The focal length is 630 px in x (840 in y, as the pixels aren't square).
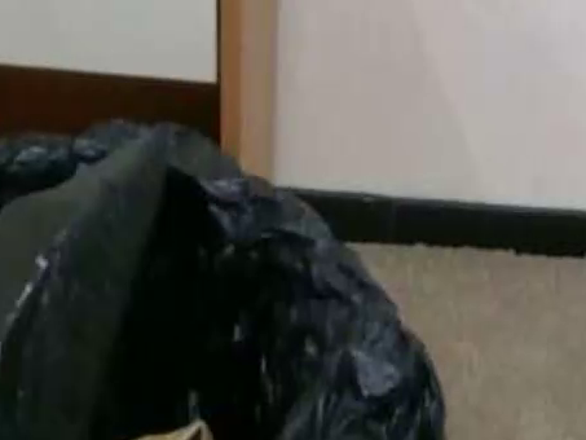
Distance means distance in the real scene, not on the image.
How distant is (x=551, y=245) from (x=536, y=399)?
0.703 ft

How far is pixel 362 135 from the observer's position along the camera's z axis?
28.98 inches

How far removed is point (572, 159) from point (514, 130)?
0.269 ft

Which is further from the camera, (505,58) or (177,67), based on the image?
(505,58)

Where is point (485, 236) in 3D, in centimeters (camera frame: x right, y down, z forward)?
(24.1, 1.5, 77.0)

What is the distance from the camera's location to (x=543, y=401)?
60.7 centimetres

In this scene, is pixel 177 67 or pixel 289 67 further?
pixel 289 67

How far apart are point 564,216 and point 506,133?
0.382 ft

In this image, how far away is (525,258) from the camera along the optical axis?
76.6 cm

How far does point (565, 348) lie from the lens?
0.661 metres

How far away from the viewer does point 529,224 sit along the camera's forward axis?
76.2cm

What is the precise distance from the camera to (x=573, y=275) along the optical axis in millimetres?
752

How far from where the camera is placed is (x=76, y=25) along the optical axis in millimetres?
358

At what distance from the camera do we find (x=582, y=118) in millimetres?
717

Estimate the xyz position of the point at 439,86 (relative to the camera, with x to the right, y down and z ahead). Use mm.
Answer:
(169, -116, 710)

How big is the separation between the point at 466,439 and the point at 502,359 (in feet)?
0.342

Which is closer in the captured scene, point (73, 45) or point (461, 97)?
point (73, 45)

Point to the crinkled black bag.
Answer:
[311,373]
